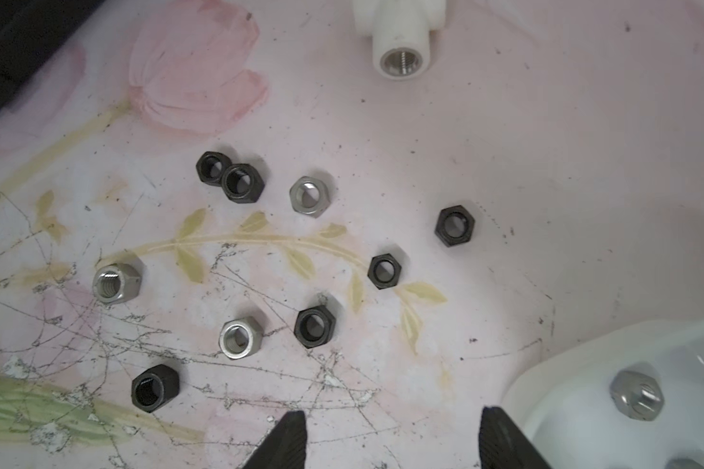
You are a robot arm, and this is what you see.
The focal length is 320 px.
the black nut at pixel column 154, row 386 depth along approach from the fingertips:
0.093 m.
Euclidean distance to the silver nut at pixel column 116, row 282 from fingertips:
0.238 m.
sideways move to the black nut at pixel column 154, row 386:
0.163 m to the left.
